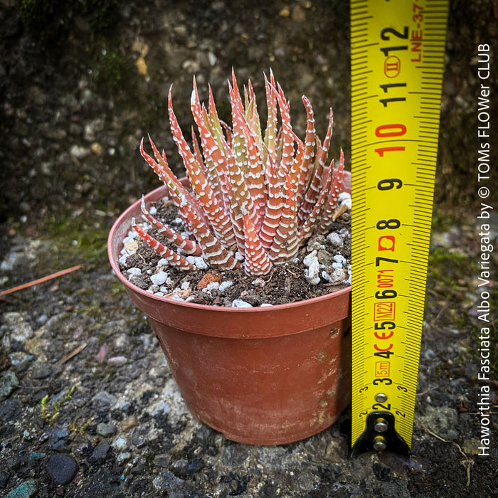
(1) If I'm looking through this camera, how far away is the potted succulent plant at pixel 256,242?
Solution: 17.3cm
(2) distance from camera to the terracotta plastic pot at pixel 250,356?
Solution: 17.4cm
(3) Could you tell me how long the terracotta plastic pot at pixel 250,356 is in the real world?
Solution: 7.3cm
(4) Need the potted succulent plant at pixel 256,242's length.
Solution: 9.9cm
